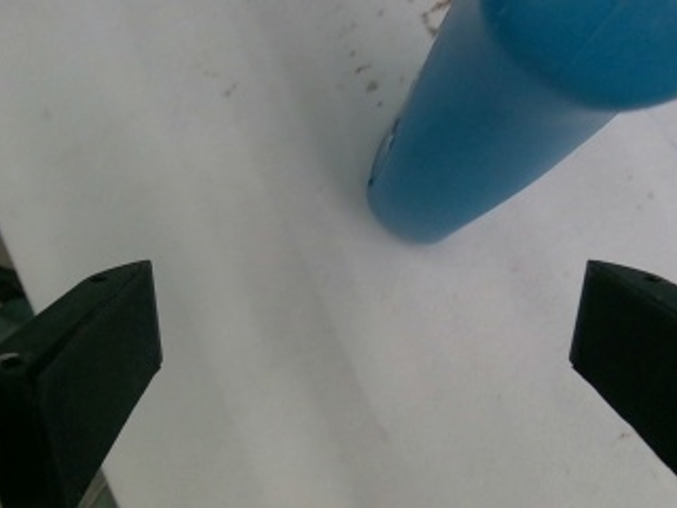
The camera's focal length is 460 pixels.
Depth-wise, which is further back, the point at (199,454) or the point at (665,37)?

The point at (199,454)

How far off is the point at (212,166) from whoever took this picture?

Around 0.211 meters

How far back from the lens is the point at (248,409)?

Around 0.197 meters

